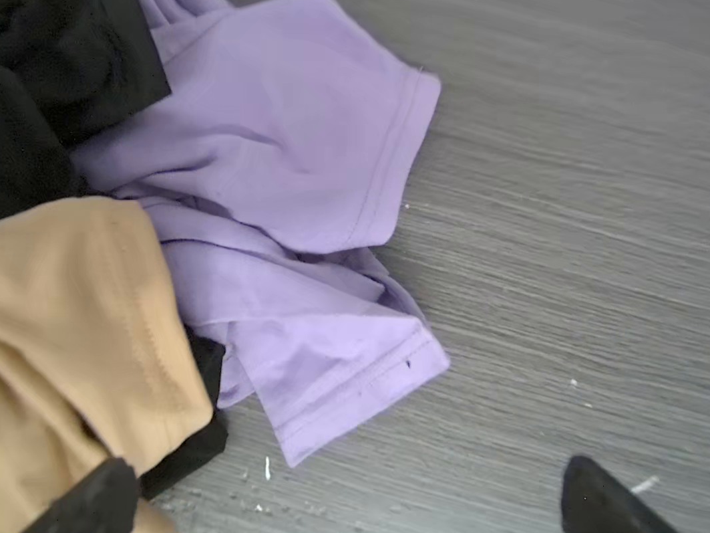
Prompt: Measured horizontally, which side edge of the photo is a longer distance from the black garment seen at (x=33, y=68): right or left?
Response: right

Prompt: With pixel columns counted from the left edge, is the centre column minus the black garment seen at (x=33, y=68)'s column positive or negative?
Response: positive

